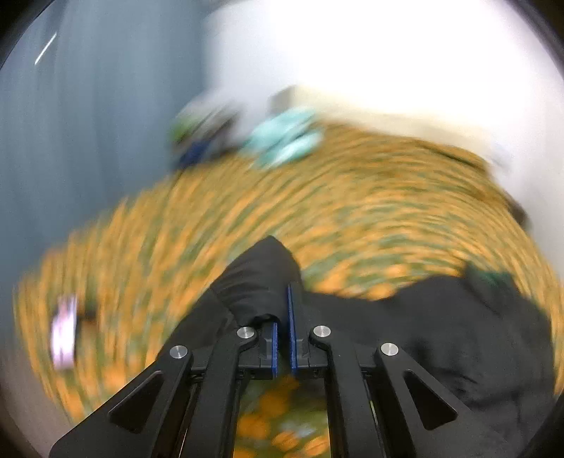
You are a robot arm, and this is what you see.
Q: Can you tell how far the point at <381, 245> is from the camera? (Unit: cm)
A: Close to 52.1 cm.
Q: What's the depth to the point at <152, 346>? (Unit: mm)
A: The depth is 267 mm.
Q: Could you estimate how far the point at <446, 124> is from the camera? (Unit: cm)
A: The camera is 105.1 cm from the point at <446, 124>.
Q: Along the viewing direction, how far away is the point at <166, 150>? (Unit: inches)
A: 59.0 in or so.
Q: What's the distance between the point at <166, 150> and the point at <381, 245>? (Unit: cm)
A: Close to 169.6 cm.
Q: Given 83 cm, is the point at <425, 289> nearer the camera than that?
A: Yes.
